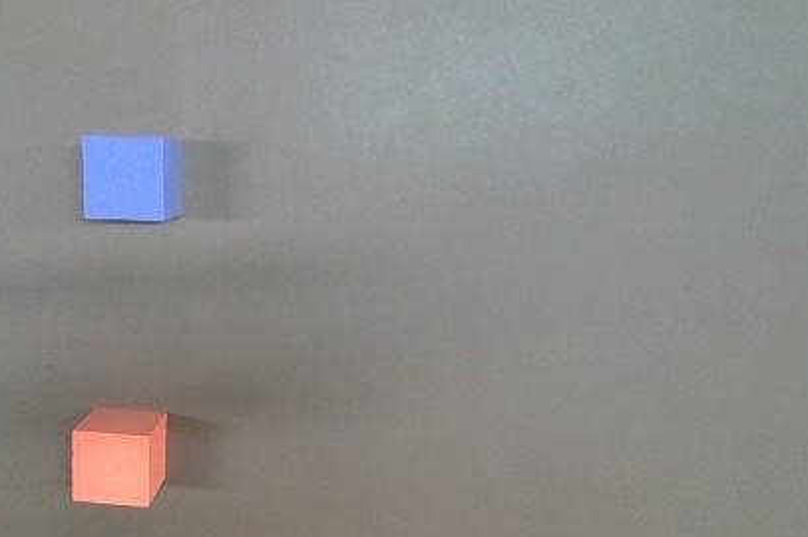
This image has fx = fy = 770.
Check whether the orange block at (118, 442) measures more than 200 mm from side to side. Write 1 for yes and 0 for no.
0
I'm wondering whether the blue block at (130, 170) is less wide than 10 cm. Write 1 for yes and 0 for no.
1
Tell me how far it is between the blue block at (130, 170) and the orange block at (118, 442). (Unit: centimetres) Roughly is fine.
approx. 21 cm
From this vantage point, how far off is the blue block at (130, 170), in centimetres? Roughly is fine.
approx. 56 cm
